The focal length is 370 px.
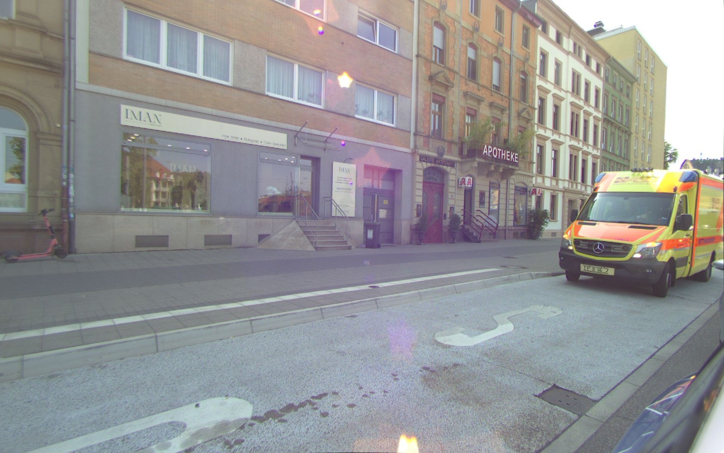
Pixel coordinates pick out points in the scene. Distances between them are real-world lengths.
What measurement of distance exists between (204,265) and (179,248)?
3.59 m

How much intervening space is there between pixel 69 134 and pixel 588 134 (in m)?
37.8

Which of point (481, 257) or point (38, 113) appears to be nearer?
point (38, 113)

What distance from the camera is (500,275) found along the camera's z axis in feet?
26.3

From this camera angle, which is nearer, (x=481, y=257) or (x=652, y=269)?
(x=652, y=269)

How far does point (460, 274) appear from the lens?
314 inches

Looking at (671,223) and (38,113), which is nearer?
(671,223)

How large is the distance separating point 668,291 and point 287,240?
10614 millimetres

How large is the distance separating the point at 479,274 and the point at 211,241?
8791mm

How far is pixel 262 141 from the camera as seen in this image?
44.6 feet

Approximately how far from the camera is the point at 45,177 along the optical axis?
9826mm

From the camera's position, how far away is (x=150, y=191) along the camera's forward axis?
19250 millimetres

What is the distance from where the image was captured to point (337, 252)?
12.5 m

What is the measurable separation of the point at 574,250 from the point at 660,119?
181 feet

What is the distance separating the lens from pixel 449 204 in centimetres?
2054

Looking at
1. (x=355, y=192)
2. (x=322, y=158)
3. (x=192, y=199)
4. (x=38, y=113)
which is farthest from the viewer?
(x=355, y=192)

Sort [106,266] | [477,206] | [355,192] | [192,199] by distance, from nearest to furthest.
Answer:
1. [106,266]
2. [192,199]
3. [355,192]
4. [477,206]

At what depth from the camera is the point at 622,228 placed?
25.5 ft

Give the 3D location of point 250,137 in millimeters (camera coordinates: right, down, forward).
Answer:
(-3814, -2879, 13327)

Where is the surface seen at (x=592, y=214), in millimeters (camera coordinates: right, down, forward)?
(5662, -173, 9016)

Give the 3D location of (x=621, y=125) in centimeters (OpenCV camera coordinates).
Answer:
(2756, -970, 3908)

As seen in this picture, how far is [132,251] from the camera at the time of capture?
36.0 ft

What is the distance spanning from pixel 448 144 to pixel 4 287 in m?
18.4
